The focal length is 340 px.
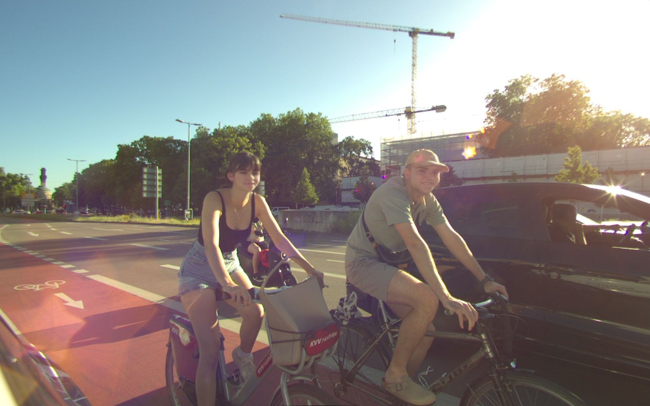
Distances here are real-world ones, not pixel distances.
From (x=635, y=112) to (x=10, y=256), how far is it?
76417mm

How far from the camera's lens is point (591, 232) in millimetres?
3239

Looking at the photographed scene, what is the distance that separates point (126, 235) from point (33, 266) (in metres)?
10.5

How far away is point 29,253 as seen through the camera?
38.0 feet

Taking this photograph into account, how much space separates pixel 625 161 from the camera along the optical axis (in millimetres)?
37424

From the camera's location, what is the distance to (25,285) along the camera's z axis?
22.1 ft

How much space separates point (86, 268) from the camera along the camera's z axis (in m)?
8.52

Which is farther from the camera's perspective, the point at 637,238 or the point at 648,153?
the point at 648,153

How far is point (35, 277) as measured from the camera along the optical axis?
745 cm

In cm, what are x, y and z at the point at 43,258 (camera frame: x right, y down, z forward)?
(-841, 168, 1027)

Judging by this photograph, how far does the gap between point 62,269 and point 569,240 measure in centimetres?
1033

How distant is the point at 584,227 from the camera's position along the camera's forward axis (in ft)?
10.7

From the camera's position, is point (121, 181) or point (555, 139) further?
point (121, 181)

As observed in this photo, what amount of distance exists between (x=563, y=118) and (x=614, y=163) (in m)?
11.0

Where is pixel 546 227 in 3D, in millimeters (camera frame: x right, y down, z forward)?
(1880, 205, 2802)

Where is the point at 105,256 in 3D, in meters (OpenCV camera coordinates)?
(-6.68, 1.66, 10.49)

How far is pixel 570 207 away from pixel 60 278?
913 cm

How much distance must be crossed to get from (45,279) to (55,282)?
499 millimetres

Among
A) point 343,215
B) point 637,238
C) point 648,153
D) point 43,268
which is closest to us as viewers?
point 343,215

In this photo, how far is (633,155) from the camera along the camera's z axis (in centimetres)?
3704

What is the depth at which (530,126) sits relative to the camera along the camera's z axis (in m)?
49.1

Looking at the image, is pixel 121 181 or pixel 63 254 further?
pixel 121 181

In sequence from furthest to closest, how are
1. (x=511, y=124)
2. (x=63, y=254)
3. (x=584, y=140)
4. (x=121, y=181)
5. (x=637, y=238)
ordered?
(x=121, y=181) > (x=511, y=124) > (x=584, y=140) > (x=63, y=254) > (x=637, y=238)
